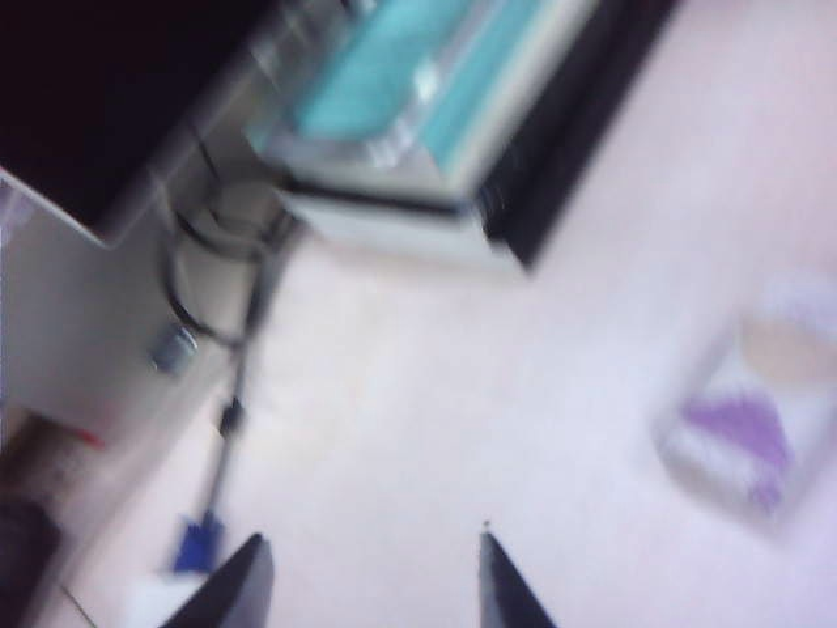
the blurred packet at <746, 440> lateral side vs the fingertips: Right
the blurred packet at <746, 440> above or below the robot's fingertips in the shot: Above
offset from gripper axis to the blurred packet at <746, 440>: 134 millimetres to the right; 79 millimetres down
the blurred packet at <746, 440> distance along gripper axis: 120 millimetres
